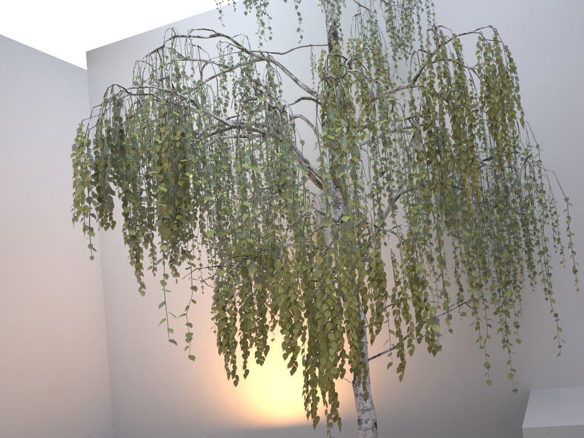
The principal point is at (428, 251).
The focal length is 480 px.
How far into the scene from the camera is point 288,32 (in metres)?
3.41

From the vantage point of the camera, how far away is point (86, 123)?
3.84 m

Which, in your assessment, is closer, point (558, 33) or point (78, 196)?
point (78, 196)

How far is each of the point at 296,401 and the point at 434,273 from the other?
1.41m

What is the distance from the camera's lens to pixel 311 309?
1690 mm

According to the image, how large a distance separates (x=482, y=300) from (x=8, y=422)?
3.08 m

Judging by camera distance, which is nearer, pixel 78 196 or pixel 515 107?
pixel 78 196

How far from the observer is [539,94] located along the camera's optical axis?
9.60 ft

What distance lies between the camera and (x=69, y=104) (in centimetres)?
372

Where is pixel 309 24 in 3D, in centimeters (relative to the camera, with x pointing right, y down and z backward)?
(-86, -159, -337)

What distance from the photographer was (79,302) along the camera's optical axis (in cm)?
359

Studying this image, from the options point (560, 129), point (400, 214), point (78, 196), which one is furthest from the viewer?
point (400, 214)

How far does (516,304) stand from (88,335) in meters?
3.19

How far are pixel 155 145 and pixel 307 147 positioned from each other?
162 centimetres

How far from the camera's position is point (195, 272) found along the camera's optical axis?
3556 mm

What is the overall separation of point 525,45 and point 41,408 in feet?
12.9

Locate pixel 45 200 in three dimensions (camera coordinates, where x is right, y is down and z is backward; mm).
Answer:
(-2749, -367, -3450)

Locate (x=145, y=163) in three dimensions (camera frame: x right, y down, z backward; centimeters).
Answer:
(-117, -36, -198)

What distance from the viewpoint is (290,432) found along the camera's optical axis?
3305 mm

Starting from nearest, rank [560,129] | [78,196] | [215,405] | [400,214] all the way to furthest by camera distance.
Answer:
1. [78,196]
2. [560,129]
3. [400,214]
4. [215,405]

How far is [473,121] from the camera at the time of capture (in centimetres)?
213

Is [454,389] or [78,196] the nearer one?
[78,196]

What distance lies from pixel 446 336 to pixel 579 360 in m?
0.81
